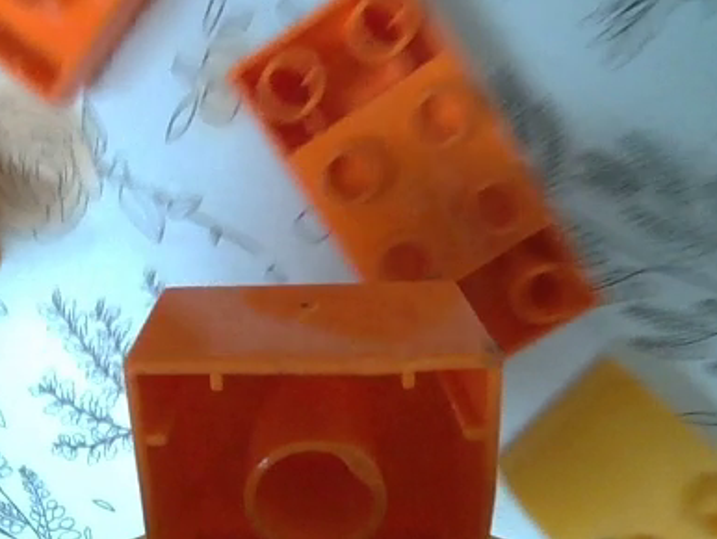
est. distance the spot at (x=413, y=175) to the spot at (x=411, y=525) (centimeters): 6.0
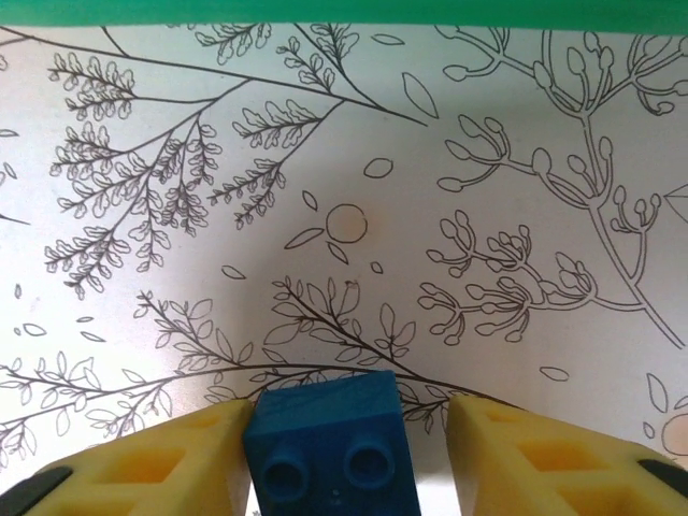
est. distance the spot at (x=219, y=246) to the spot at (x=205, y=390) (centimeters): 3.5
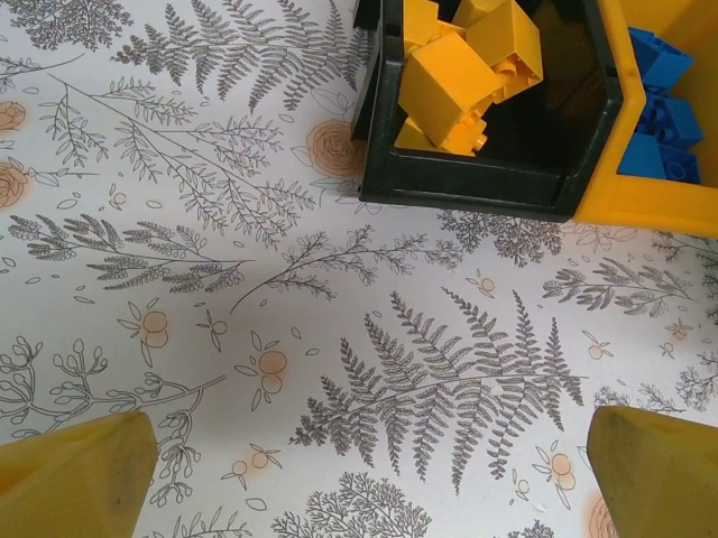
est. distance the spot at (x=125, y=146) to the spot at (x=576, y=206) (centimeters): 24.3
